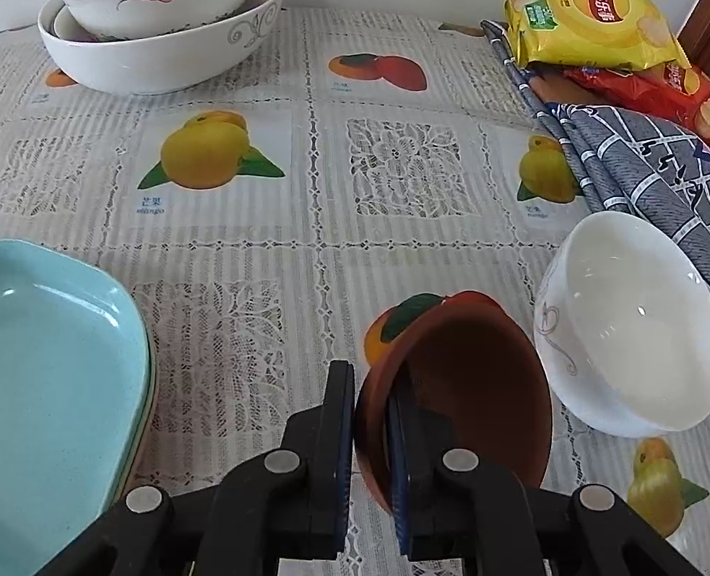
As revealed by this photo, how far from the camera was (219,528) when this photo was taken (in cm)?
6.1

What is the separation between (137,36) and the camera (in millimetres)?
227

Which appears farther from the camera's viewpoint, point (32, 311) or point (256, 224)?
point (256, 224)

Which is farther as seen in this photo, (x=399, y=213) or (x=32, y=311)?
(x=399, y=213)

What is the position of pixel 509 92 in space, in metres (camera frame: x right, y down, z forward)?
(0.140, -0.177, 0.359)

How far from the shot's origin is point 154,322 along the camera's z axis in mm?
202

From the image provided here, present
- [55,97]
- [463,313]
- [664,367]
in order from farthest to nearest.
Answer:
[55,97], [664,367], [463,313]

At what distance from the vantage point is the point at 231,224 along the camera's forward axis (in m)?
0.24

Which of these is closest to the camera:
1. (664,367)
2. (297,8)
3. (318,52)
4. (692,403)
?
(692,403)

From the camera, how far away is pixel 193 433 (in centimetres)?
18.2

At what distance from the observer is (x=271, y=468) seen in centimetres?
7.7

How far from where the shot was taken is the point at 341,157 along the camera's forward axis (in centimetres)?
27.3

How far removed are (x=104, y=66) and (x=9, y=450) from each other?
225 millimetres

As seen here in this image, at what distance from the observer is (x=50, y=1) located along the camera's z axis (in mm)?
229

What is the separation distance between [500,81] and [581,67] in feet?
0.32

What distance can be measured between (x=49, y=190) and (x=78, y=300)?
0.10 meters

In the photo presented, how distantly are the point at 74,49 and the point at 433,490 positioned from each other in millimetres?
292

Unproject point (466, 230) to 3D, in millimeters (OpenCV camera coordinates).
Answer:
(68, -35, 263)

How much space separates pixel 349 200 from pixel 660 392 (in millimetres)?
219

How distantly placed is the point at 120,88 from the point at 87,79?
2.6 centimetres

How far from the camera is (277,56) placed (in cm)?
32.6

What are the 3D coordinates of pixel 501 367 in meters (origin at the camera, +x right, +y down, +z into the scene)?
(0.044, 0.024, 0.129)

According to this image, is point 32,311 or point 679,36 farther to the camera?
point 679,36
